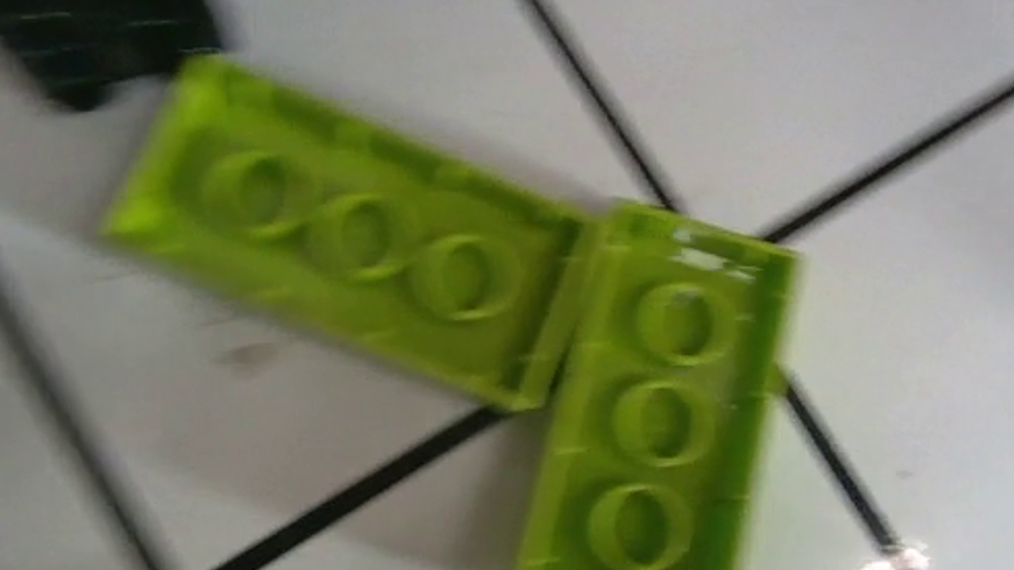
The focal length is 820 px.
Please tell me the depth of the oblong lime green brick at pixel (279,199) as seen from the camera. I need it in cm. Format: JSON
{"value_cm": 12.0}
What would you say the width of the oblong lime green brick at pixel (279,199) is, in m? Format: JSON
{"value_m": 0.032}
